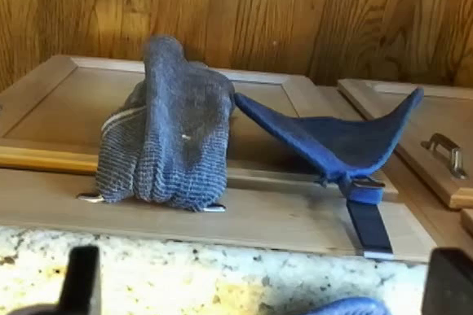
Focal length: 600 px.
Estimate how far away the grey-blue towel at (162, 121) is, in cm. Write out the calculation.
Real span ~ 11.6 cm
Edge pixels: (111, 116), (230, 128)
Span in pixels = sqrt((230 - 111)**2 + (128 - 116)**2) = 120 px
Distance from the camera = focal length * real span / span in pixels = 600 * 11.6 / 120 = 58.0 cm
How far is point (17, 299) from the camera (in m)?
0.419
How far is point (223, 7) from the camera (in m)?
1.212
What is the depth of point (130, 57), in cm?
127.2
